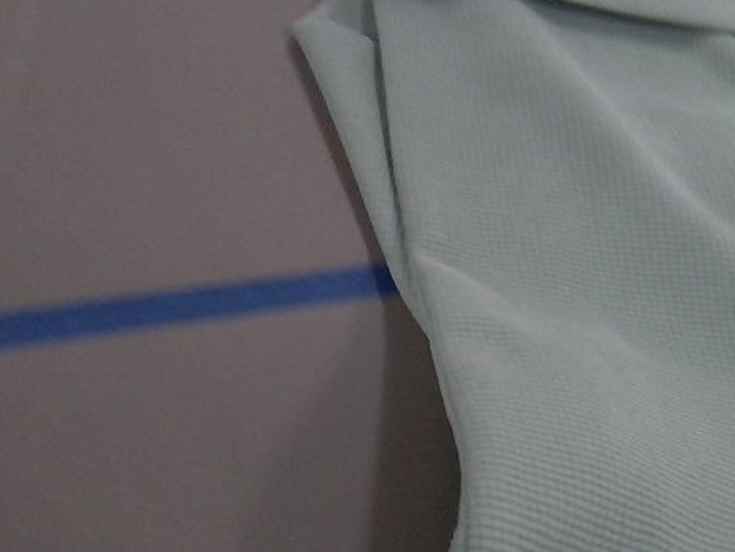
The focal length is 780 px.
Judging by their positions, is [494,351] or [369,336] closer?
[494,351]

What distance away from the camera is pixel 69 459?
0.20 meters

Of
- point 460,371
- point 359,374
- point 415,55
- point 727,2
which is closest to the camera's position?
point 460,371

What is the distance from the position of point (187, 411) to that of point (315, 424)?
35mm

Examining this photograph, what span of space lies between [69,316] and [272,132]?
84 millimetres

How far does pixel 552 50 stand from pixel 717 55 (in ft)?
0.23

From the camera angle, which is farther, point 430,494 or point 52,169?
point 52,169

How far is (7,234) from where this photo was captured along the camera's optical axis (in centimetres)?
22.5

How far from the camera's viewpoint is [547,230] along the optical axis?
0.799ft

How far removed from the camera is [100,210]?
23.1 cm

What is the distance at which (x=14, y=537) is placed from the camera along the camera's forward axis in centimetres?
19.3

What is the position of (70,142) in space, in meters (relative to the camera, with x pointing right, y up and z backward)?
(-0.090, 0.041, -0.240)

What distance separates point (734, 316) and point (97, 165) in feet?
0.66

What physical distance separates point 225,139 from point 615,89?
0.452 ft

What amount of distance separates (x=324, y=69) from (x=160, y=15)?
5.8 centimetres

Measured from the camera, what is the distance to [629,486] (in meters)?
0.18

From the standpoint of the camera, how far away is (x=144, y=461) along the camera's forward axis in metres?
0.20

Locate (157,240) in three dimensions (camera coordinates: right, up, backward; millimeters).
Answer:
(-61, 10, -230)

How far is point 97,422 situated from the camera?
0.21 metres

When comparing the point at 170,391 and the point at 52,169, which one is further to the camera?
the point at 52,169

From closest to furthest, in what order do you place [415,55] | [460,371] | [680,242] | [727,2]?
[460,371] → [680,242] → [415,55] → [727,2]

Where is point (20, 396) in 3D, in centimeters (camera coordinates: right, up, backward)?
(-9.1, -3.2, -20.7)

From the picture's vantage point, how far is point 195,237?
0.23 m
